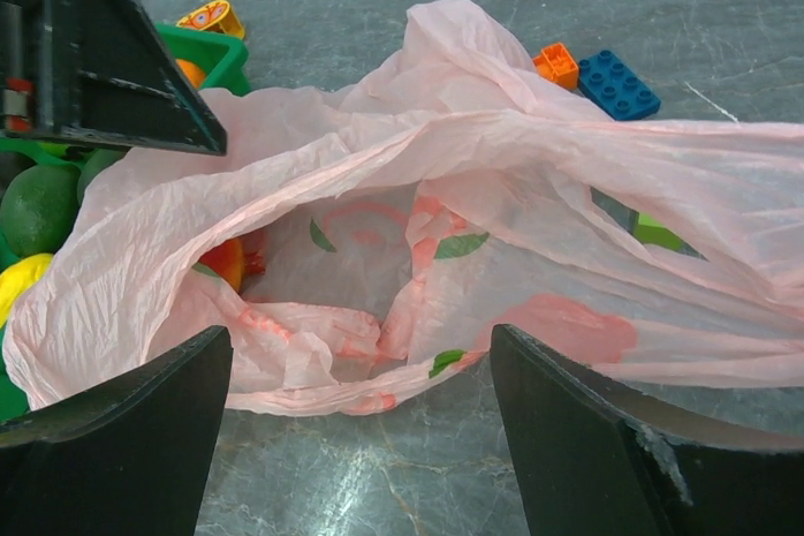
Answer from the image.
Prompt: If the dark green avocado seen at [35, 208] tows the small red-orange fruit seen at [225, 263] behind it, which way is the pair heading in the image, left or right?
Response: Left

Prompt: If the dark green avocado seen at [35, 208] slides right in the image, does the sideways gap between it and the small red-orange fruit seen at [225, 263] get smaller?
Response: Yes

